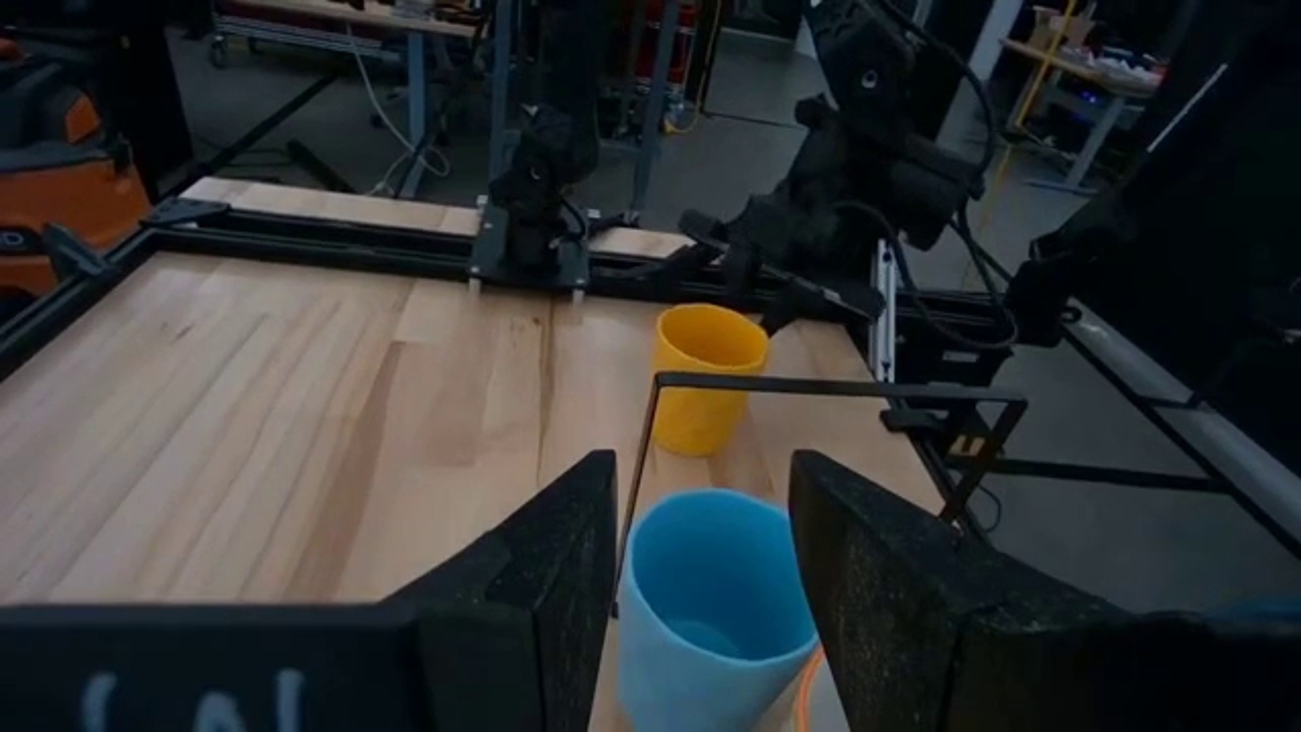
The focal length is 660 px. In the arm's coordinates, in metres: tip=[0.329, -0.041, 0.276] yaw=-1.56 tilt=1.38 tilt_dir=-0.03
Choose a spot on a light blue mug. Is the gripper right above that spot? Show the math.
Light blue mug: at (716, 621)
Spot straight below the gripper: below the image
Gap right in the image ≈ 0.061 m
Gap up in the image ≈ 0.152 m
Image right, in the arm's axes = (cos(yaw), sin(yaw)) = (cos(-1.56), sin(-1.56)) = (0.011, -1.000)
Image up, in the arm's axes = (-sin(yaw), cos(yaw)) = (1.000, 0.011)
Move = gap right × image right + gap up × image up = 0.061 × (0.011, -1.000) + 0.152 × (1.000, 0.011) = (0.153, -0.059) m
New position = tip + move = (0.329, -0.041) + (0.153, -0.059) = (0.482, -0.100) m
Length of the move = √(0.153² + (-0.059)²) = 0.164 m
Lined up (within 0.02 m)? 0.164 ≥ 0.02, so no
